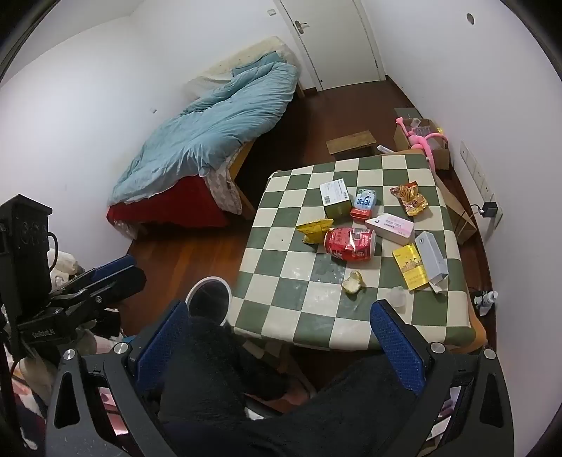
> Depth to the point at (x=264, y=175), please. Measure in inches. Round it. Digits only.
62
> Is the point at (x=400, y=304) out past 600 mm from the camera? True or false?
false
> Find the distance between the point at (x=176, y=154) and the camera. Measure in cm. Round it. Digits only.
98
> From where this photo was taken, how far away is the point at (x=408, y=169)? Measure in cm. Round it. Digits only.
54
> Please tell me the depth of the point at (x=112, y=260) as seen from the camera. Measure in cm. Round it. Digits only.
166
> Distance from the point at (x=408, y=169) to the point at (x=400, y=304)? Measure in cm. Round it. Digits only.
40
